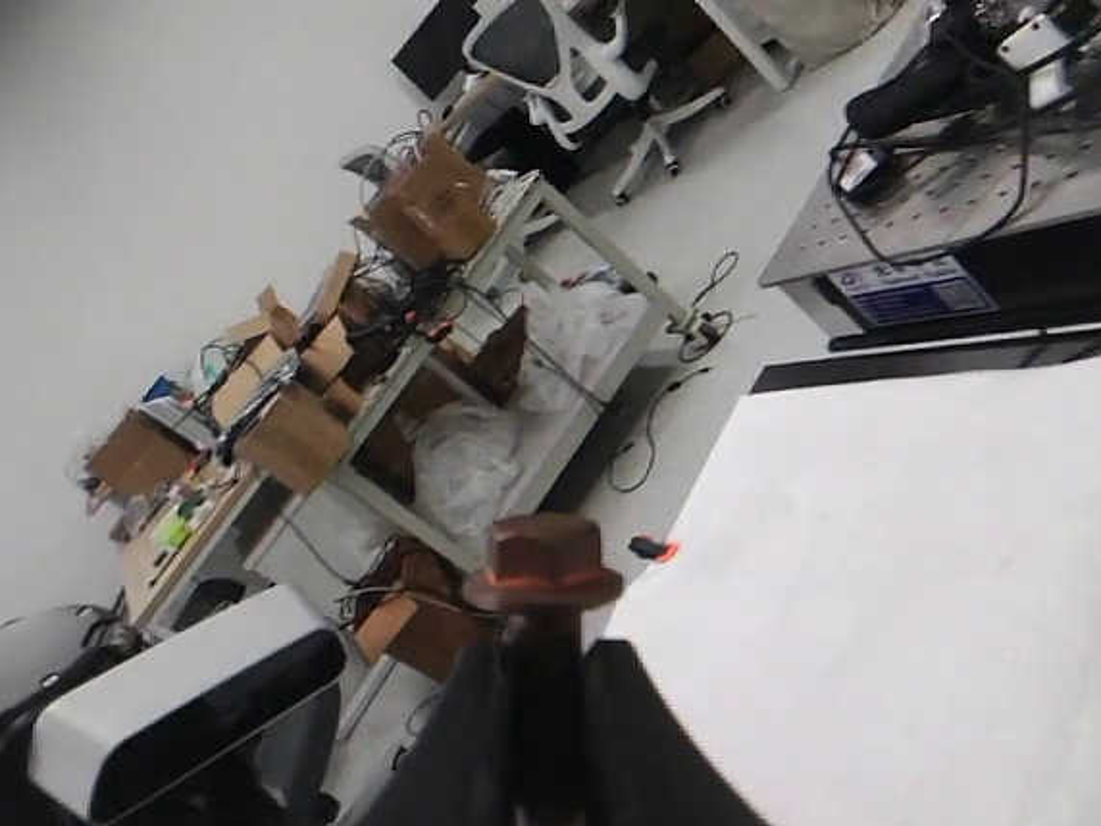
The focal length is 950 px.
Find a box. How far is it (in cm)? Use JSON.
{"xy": [141, 457], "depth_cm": 323.2}
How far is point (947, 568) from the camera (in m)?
0.527
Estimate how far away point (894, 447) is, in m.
0.626
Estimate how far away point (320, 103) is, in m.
3.998
